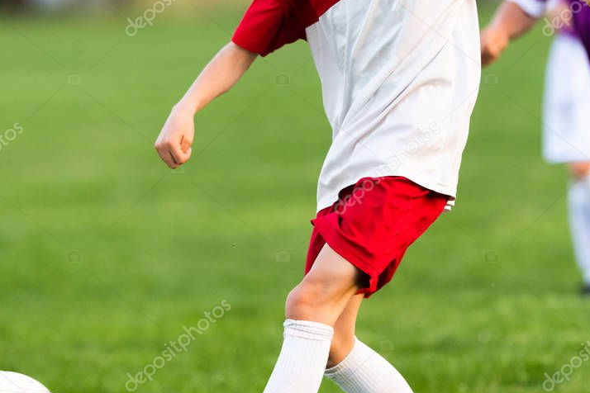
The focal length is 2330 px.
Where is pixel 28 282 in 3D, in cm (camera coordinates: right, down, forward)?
(-178, 58, 1563)

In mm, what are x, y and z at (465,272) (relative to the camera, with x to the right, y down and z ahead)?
(1150, 515, 15687)

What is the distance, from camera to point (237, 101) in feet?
122

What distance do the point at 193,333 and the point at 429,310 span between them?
154 centimetres

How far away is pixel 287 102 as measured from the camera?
3821 centimetres

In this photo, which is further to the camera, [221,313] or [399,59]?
[221,313]

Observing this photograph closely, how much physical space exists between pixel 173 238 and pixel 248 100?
18.8 metres

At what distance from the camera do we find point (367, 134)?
6315mm

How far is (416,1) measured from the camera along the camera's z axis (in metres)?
6.33

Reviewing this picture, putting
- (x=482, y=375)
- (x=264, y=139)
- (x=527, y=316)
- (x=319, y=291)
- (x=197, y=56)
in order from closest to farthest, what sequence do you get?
(x=319, y=291), (x=482, y=375), (x=527, y=316), (x=264, y=139), (x=197, y=56)

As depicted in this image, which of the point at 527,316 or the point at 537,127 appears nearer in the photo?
the point at 527,316

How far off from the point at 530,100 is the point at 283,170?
1023 cm

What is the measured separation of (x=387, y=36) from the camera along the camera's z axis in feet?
20.8

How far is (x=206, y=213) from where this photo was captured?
2072 centimetres

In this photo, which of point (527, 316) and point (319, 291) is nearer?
point (319, 291)

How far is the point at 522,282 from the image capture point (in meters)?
14.9

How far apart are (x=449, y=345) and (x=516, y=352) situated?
0.68 metres

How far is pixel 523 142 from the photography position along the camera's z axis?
28.0m

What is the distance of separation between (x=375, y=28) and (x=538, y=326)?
6.17 metres

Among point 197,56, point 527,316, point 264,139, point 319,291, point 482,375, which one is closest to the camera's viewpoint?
point 319,291

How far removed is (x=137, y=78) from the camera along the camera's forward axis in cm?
4490

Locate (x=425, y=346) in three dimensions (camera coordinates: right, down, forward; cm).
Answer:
(67, 77, 1193)

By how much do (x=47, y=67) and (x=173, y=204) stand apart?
28.5 metres
